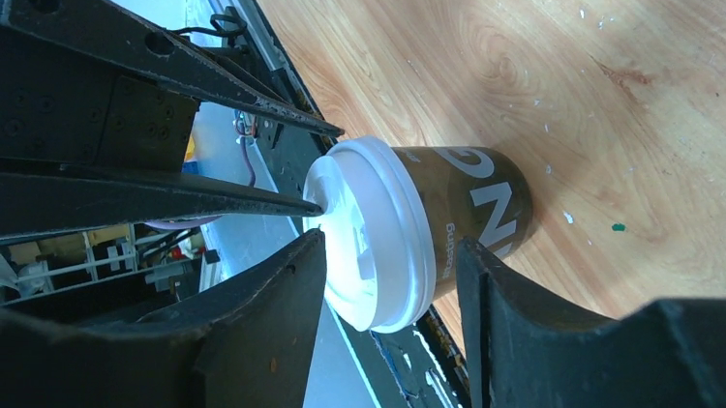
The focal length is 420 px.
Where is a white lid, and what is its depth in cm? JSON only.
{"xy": [360, 187], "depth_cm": 16.1}
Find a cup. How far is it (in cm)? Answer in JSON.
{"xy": [406, 197], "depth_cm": 15.9}
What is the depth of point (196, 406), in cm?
6.1
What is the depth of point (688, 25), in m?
0.15
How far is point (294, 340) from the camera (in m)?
0.10
